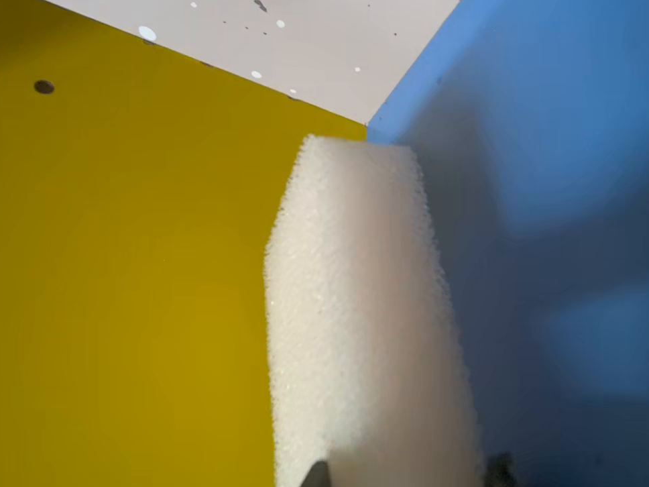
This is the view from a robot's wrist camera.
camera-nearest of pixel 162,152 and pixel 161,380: pixel 161,380
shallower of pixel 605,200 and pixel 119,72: pixel 605,200
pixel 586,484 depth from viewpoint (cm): 7.6
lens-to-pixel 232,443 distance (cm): 16.6
